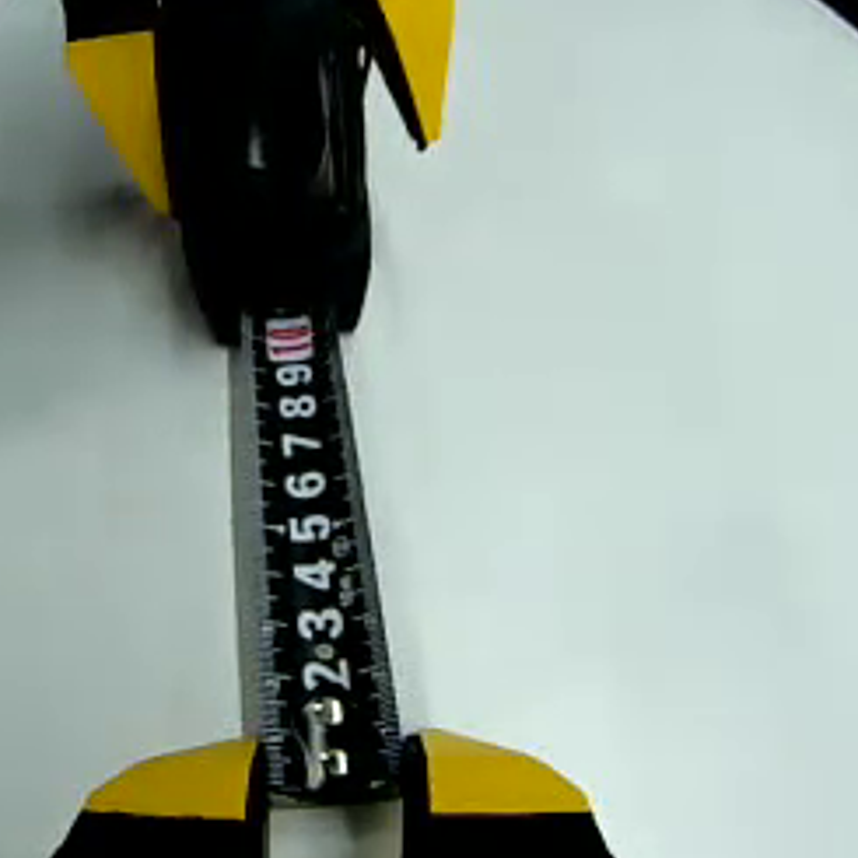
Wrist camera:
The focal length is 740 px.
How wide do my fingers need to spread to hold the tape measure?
around 0.9 in
